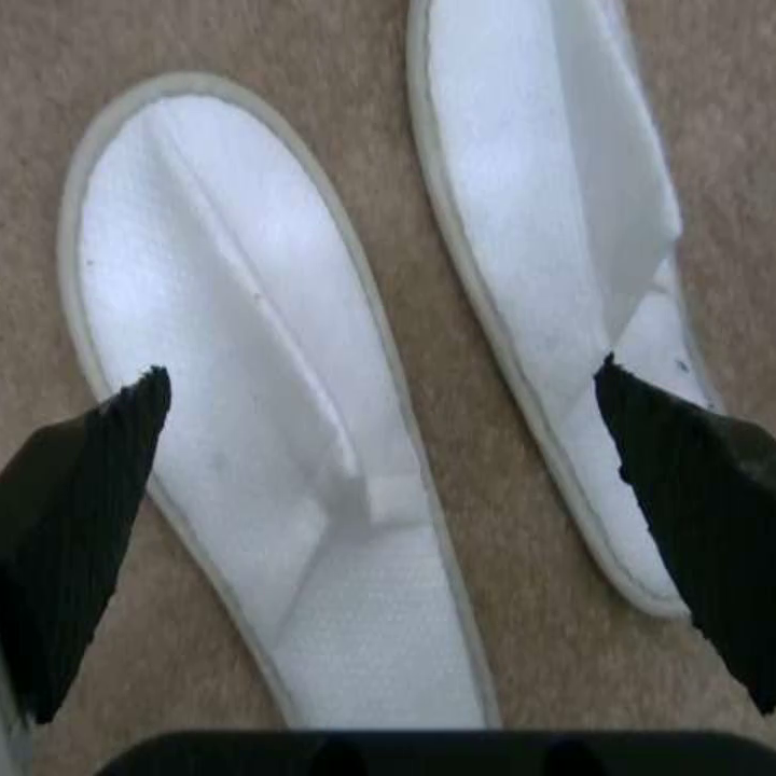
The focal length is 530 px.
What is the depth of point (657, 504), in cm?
10.3
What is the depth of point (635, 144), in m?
0.206
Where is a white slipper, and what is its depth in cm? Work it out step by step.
Position in the image: (553, 195)
Opposite edges: (484, 325), (674, 271)
Span in the image = √((674 − 484)² + (325 − 271)²) = 198 px
Physical span ≈ 8.3 cm
Depth = focal length × physical span ÷ span in the image = 530 × 8.3 ÷ 198 = 22.2 cm
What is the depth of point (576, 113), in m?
0.207
